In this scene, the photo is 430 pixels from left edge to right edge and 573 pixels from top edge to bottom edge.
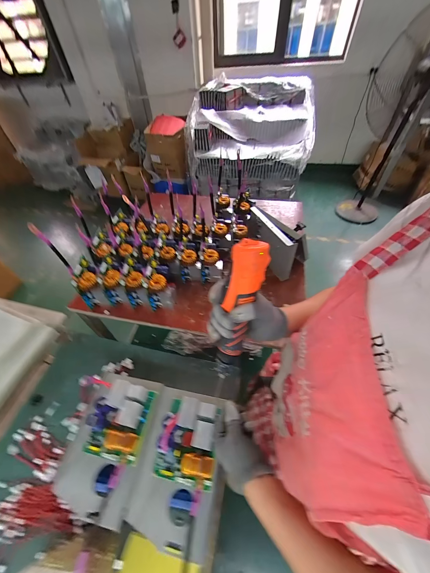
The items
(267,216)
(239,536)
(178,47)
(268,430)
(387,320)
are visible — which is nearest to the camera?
(387,320)

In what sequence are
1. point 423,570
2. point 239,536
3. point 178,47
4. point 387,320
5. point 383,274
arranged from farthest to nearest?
1. point 178,47
2. point 239,536
3. point 383,274
4. point 387,320
5. point 423,570

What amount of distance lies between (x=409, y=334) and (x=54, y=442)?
2.584 ft

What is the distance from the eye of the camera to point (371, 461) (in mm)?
169

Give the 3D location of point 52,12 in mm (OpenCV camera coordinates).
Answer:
(-1117, -1868, 1566)

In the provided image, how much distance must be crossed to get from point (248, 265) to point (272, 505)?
33.7cm

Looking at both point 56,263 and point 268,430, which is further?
point 56,263

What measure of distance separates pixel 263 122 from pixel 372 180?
4.003 ft

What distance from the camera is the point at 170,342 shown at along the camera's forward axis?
1.113 meters

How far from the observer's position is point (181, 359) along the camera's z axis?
0.693m

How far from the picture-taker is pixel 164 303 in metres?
0.721

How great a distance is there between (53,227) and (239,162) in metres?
1.934

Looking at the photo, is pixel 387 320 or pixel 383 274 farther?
pixel 383 274

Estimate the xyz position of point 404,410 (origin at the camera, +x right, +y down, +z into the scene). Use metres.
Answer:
(0.148, 0.098, 0.173)

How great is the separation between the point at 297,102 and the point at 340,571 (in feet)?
9.705

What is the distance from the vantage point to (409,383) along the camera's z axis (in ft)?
0.589

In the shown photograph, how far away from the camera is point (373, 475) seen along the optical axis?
0.164 m

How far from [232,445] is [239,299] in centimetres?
23.4

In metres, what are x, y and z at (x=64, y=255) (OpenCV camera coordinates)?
(-1.541, -0.309, 2.215)

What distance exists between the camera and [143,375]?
2.186 ft

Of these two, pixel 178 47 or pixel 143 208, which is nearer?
pixel 143 208

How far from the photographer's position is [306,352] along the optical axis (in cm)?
28.2

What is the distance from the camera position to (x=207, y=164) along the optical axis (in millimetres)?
2066
